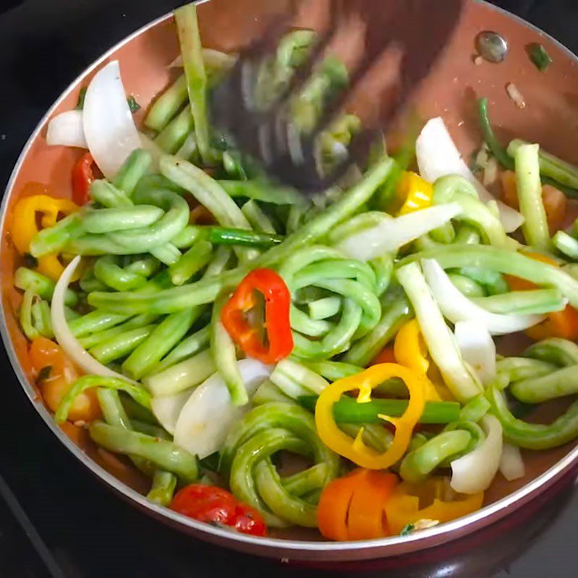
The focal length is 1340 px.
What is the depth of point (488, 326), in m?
0.608
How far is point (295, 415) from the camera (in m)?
0.580
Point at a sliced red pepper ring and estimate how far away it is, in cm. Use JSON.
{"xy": [272, 316], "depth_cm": 57.3}
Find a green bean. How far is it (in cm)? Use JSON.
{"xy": [265, 260], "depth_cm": 60.4}
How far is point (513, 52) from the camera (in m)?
0.670
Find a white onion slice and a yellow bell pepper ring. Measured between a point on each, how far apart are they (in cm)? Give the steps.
White onion slice: pixel (66, 333), depth ≈ 59.8 cm
Yellow bell pepper ring: pixel (364, 395), depth ≈ 57.4 cm
Difference in the image plane ≈ 13.4 cm
Depth difference = 59.8 − 57.4 = 2.4 cm
Total distance = √(difference in the image plane² + depth difference²) = √(13.4² + 2.4²) = 13.6 cm
